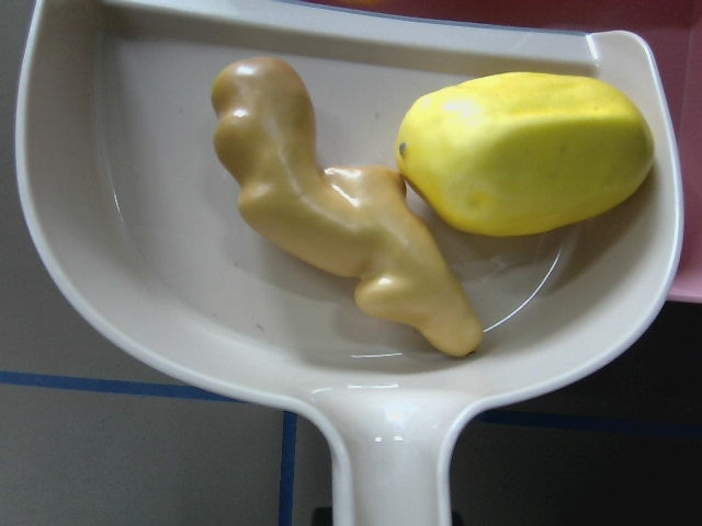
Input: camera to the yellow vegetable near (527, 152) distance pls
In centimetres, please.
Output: 17.9
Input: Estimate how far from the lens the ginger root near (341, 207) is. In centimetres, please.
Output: 18.1
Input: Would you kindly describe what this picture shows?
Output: A pale, glossy scoop with a handle holds a tan, ginger-shaped item and a smooth yellow item, with part of a pink container at the upper right and a grey surface with blue lines below.
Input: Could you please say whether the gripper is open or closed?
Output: It's hard to be certain, as only small dark parts show at the bottom edge, but it may be closed around something.
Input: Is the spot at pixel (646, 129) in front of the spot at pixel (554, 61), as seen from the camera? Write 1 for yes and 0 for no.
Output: 1
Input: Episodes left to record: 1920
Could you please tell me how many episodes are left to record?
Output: There are 1920 episodes left to record.
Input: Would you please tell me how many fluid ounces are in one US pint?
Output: 16 US fluid ounces
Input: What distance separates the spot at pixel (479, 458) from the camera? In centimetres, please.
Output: 37.1
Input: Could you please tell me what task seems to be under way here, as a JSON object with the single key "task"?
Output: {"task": "carrying or collecting food-like items in a scoop"}
